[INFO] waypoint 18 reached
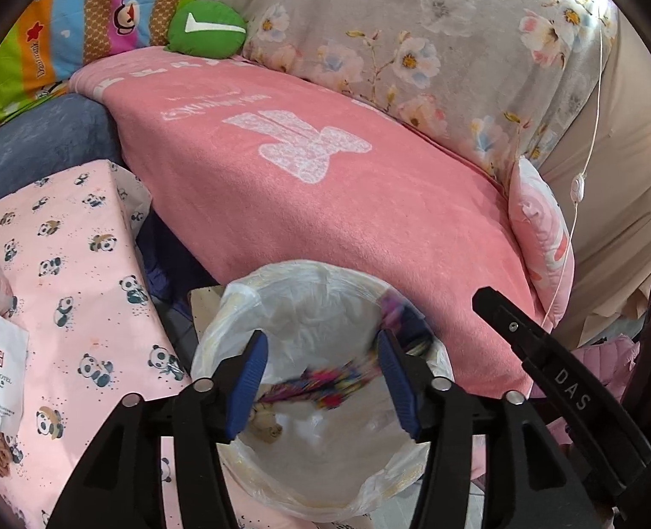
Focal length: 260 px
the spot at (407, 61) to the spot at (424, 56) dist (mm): 62
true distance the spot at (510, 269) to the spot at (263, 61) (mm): 1129
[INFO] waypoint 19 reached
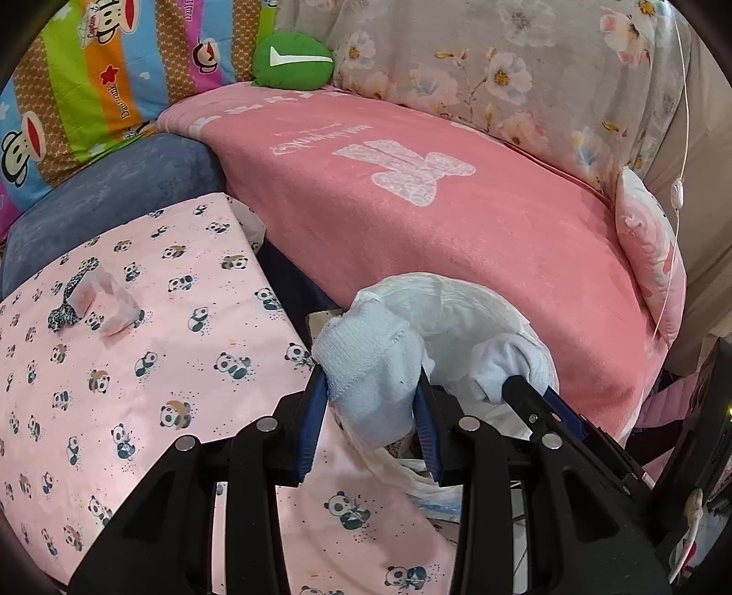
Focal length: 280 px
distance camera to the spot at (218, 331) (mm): 262
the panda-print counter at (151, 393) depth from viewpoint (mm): 202
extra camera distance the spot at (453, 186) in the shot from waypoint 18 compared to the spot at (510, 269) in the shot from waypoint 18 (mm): 128
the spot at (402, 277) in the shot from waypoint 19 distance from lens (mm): 323
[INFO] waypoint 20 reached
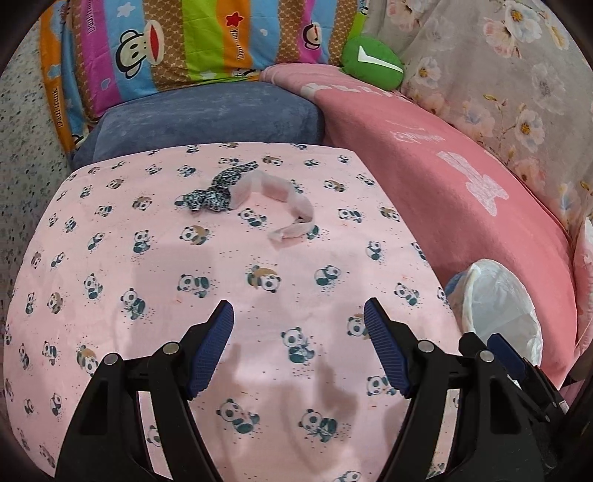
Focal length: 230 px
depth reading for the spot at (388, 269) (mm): 273
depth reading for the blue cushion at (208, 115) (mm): 515
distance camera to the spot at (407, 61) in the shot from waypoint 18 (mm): 623
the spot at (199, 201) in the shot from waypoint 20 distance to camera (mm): 268
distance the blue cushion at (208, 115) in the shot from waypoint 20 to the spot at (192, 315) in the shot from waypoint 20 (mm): 536
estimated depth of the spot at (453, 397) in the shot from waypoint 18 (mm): 71
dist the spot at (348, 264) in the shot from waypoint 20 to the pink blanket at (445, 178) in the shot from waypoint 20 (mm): 337
